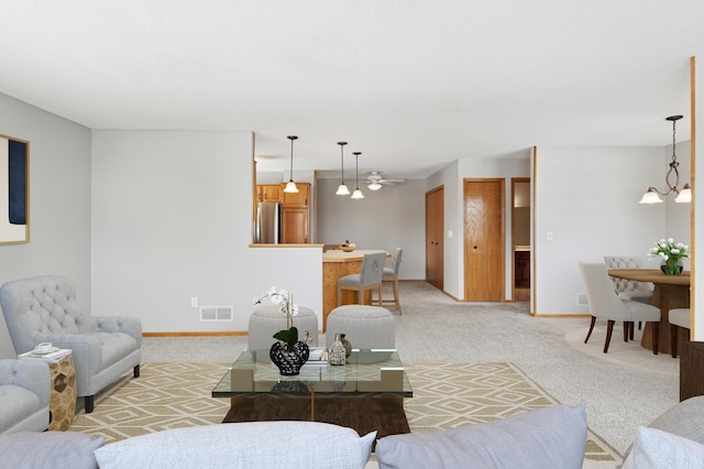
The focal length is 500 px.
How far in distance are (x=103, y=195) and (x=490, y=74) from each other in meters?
4.51

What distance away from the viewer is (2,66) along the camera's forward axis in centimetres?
369

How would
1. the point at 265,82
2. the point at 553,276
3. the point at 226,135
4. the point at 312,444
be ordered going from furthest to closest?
the point at 553,276
the point at 226,135
the point at 265,82
the point at 312,444

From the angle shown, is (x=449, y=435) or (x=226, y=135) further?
(x=226, y=135)

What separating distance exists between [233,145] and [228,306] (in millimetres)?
1898

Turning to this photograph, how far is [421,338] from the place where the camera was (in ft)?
18.3

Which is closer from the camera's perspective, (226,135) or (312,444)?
(312,444)

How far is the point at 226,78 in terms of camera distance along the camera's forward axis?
3.99 meters

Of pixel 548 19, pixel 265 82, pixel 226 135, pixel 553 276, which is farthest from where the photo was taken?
pixel 553 276

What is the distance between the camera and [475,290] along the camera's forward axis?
8.38 m

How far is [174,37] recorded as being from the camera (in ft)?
10.4

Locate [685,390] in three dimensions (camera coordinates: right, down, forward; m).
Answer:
(2.06, 0.96, 3.10)

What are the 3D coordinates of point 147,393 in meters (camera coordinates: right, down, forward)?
(-1.49, 1.16, 3.66)

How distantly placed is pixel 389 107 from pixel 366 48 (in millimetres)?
1561

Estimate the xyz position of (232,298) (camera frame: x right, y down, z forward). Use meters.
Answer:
(-1.41, 0.76, 5.90)

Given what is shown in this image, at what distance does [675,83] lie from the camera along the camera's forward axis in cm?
410

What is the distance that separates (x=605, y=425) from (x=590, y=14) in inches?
95.7

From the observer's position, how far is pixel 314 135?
20.9 feet

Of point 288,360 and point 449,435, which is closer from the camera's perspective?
point 449,435

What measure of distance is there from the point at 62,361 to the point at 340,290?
389cm

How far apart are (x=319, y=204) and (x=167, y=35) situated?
8.56 meters

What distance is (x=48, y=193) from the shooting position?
197 inches

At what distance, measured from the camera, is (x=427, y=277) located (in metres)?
11.6
